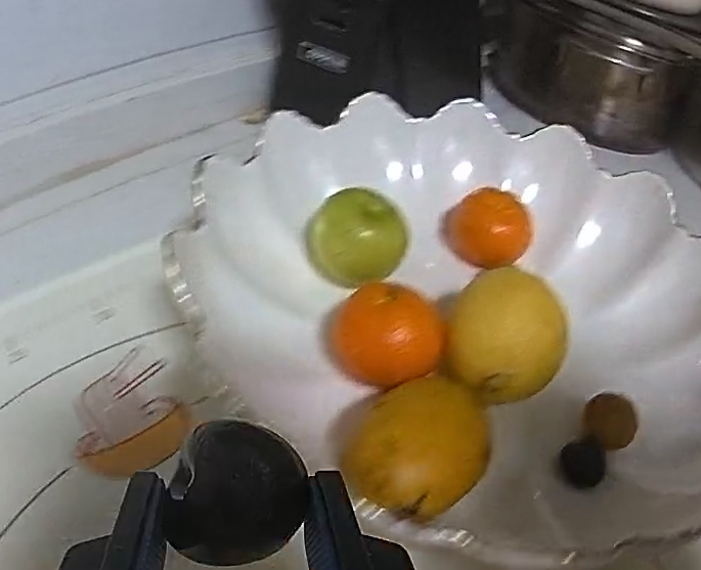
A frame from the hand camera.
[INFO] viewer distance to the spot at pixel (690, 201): 49 cm
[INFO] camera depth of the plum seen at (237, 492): 11 cm
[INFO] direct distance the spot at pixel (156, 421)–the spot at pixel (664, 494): 22 cm
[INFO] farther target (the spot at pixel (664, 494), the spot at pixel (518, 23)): The spot at pixel (518, 23)
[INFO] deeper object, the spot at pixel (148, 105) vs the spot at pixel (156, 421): The spot at pixel (148, 105)
